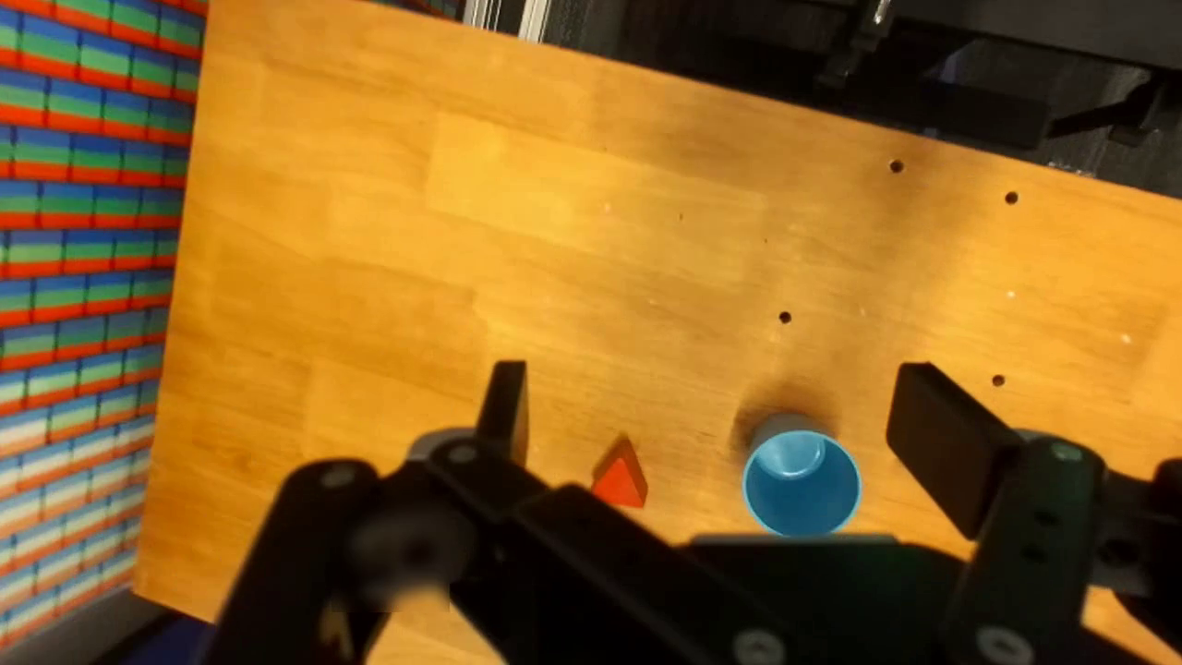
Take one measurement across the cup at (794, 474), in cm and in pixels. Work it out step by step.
Real span ≈ 8.2 cm
Edges: (742, 474), (860, 474)
Span in the image = 860 - 742 = 118 px
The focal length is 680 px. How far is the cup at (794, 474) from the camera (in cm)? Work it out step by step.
Depth = focal length * real span / span in the image = 680 * 8.2 / 118 = 47.3 cm
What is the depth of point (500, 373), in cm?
14.7
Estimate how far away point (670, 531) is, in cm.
57.2
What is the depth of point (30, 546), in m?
0.618
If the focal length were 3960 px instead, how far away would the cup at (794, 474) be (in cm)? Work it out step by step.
Depth = focal length * real span / span in the image = 3960 * 8.2 / 118 = 275.2 cm
